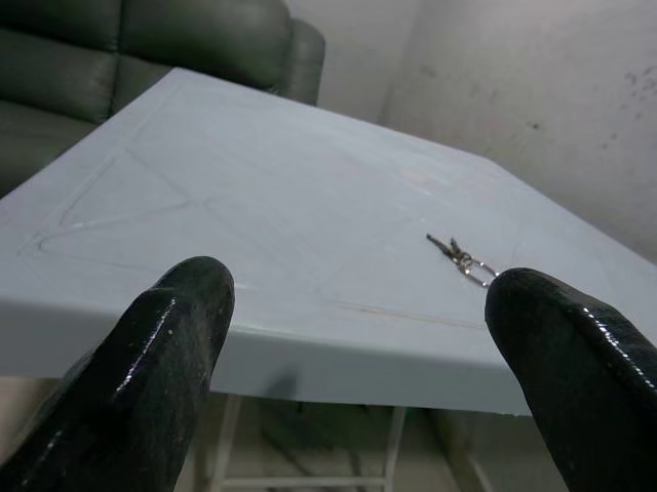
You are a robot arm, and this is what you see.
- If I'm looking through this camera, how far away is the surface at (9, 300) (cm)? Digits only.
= 15.8
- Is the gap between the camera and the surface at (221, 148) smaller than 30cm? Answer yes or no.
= no
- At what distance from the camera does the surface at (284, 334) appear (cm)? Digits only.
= 19.9
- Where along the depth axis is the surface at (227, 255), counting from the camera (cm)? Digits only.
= 25.2
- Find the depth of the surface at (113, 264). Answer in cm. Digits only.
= 20.7
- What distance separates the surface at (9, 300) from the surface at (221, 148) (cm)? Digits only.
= 34.0
